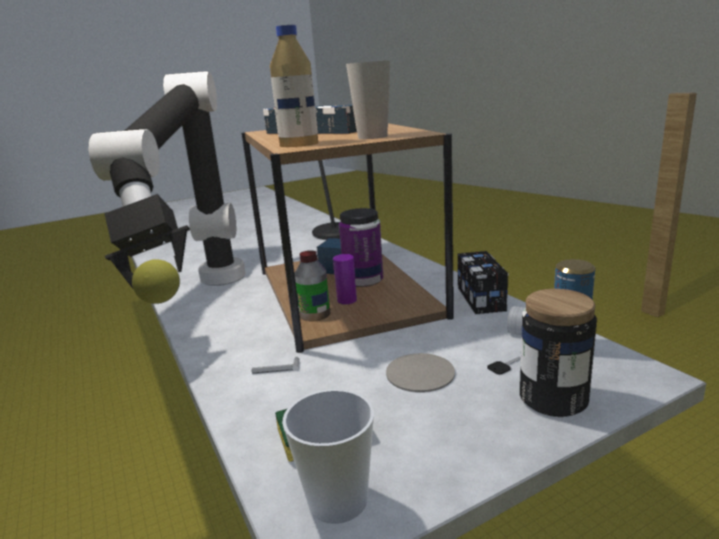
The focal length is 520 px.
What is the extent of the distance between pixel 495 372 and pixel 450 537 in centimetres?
27.5

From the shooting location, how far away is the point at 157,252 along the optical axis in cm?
141.7

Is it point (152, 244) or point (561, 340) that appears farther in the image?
point (152, 244)

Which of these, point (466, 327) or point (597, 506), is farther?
point (597, 506)

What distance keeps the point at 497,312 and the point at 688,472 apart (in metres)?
0.864

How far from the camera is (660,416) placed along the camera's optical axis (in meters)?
0.656

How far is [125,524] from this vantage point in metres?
1.327

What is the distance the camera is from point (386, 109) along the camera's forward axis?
0.810 m

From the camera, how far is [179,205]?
1969 millimetres

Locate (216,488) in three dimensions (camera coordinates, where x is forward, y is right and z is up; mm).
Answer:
(1422, -390, -596)

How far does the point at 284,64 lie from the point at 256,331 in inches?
17.68

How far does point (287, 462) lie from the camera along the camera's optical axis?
0.606 m

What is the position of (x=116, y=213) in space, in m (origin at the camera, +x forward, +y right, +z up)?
(0.801, -0.373, 0.086)

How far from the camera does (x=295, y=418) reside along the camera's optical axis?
531 mm

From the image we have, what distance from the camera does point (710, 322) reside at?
6.815 feet

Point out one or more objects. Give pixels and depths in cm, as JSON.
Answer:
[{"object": "jar", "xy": [362, 244], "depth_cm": 100.4}, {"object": "key", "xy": [501, 366], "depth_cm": 75.6}, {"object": "cup", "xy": [336, 463], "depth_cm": 47.9}]

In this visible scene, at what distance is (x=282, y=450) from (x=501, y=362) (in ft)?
1.121
